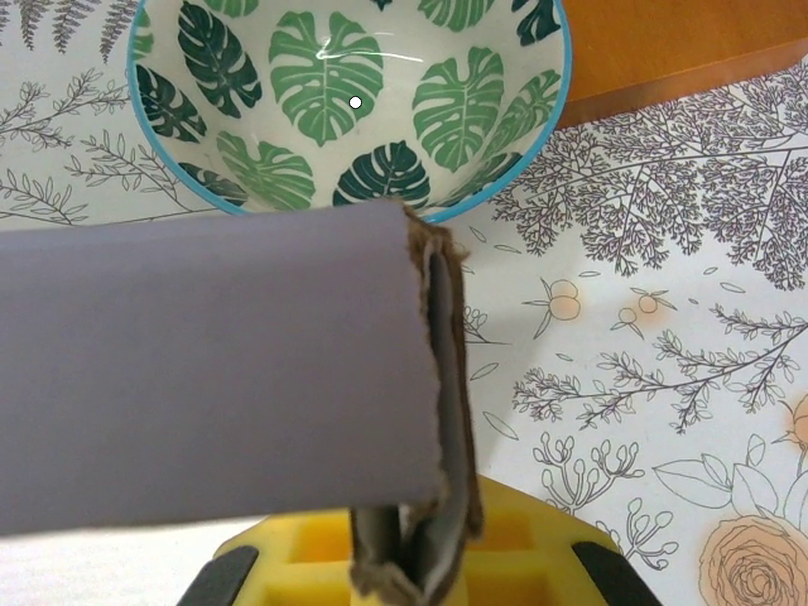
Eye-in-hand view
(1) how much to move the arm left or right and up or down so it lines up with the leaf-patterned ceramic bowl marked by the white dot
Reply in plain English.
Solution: Needs 0.020 m to the left and 0.062 m up to point at the leaf-patterned ceramic bowl marked by the white dot.
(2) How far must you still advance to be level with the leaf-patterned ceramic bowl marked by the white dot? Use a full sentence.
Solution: The leaf-patterned ceramic bowl marked by the white dot is 0.127 m ahead.
